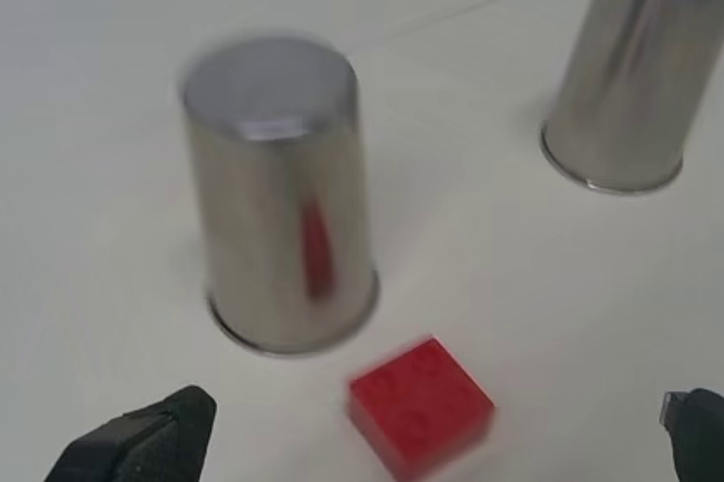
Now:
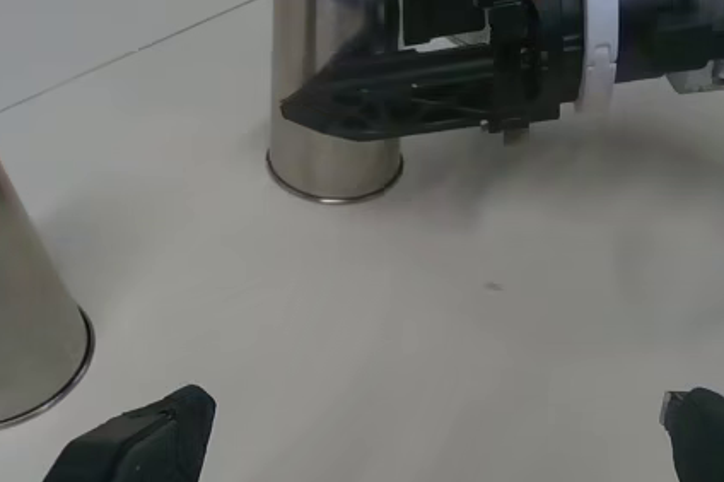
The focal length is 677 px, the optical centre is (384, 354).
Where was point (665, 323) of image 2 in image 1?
out of view
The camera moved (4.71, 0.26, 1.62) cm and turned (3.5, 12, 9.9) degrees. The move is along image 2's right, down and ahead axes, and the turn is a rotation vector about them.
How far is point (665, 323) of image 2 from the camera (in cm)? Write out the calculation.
Same point in image 1: out of view, so can't triangulate
Depth by eye ~ 26.9 cm
